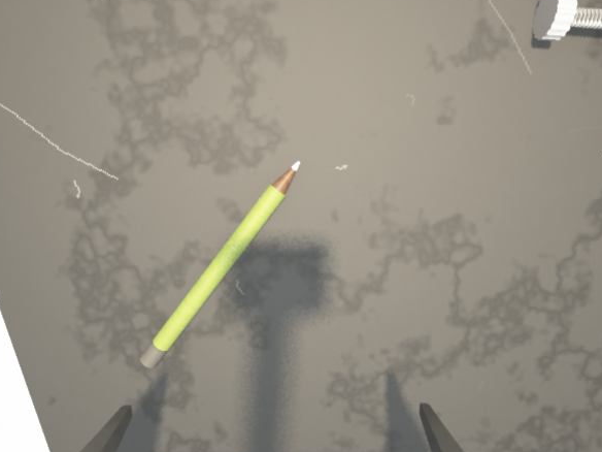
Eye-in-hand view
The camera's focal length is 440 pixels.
Measured point to point, the pen located at x=218, y=268 and the bolt located at x=567, y=14 are 0.18 m apart.
The 3D distance between the spot at x=156, y=335 and the spot at x=26, y=253 comes to 0.07 m.
The bolt located at x=567, y=14 has a depth from the camera of 0.18 m.
The pen located at x=218, y=268 has a depth from the camera of 0.20 m.
The estimated depth of the spot at x=527, y=134 from the camera is 0.20 m.
The distance from the camera to the spot at x=156, y=335 comes out to 0.21 m.
